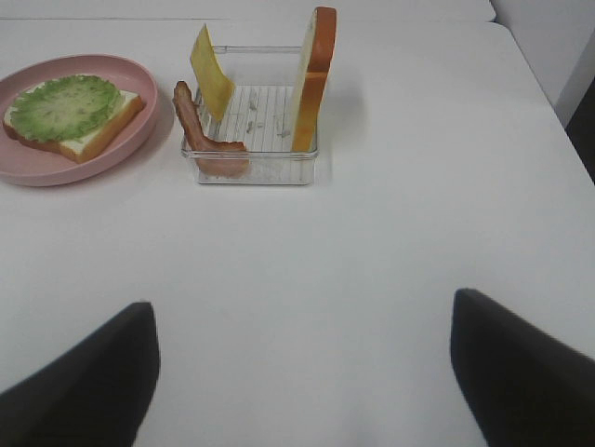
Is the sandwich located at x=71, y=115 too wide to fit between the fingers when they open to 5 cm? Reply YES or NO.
YES.
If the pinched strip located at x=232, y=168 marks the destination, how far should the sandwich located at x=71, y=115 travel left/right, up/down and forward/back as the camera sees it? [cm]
18 cm right, 6 cm down and 5 cm back.
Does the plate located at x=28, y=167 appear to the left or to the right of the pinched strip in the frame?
Left.
